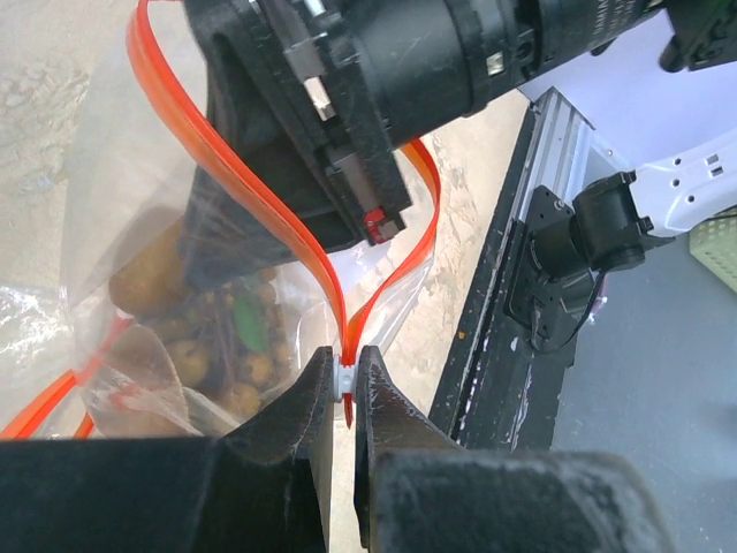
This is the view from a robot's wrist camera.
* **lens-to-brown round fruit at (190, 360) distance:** 25.4 centimetres
